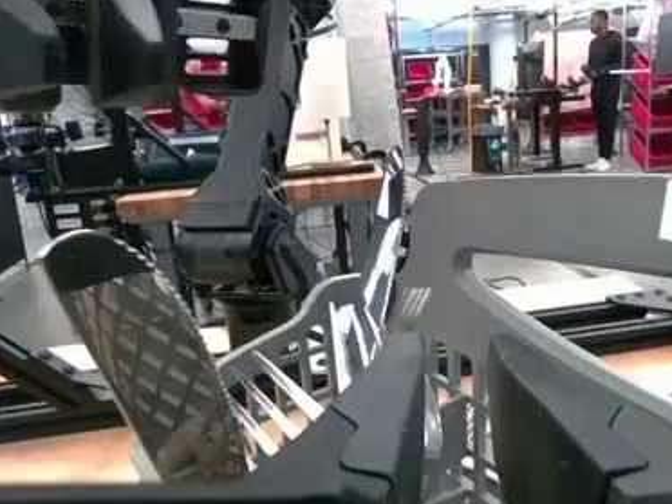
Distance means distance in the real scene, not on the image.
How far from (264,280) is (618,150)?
504.6cm

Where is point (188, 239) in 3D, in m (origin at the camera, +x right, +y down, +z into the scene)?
(-0.107, -0.009, 0.448)

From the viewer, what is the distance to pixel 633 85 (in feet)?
14.899

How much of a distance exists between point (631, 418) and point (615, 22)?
5.501m

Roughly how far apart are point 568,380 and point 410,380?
22mm

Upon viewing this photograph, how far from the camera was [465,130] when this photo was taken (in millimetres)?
5138

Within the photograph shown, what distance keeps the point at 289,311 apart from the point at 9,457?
0.734ft

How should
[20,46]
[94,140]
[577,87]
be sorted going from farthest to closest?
1. [577,87]
2. [94,140]
3. [20,46]

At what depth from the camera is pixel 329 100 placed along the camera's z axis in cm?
205.5

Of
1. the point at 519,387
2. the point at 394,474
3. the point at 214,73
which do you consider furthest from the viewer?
the point at 214,73

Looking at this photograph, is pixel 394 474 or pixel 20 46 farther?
pixel 20 46

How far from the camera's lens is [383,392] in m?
0.077

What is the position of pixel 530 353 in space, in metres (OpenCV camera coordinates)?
(0.031, 0.016, 0.089)

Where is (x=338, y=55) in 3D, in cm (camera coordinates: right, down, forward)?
(1.5, -67.2, 202.1)

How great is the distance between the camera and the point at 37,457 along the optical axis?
0.439 meters

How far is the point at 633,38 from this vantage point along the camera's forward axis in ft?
14.890

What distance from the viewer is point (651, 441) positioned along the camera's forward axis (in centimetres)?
6.1

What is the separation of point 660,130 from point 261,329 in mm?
4571

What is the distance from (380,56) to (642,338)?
312.0cm

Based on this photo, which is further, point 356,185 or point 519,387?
point 356,185

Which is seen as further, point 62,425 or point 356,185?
point 356,185

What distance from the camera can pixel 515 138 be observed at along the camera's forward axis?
5.087 m

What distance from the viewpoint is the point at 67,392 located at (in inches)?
18.01
